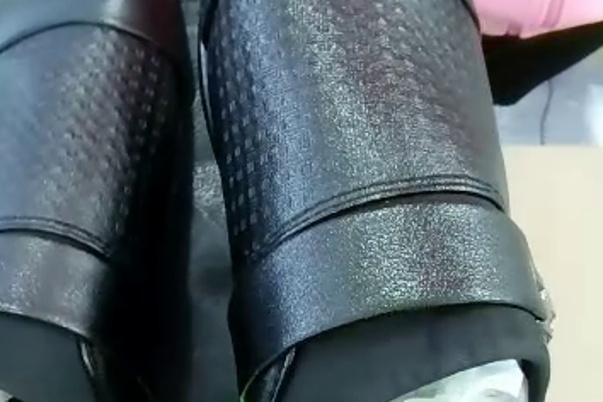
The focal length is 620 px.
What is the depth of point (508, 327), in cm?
10.6
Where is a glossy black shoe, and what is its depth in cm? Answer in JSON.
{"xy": [380, 254], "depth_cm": 11.0}
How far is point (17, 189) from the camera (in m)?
0.157
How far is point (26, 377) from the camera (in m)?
0.134
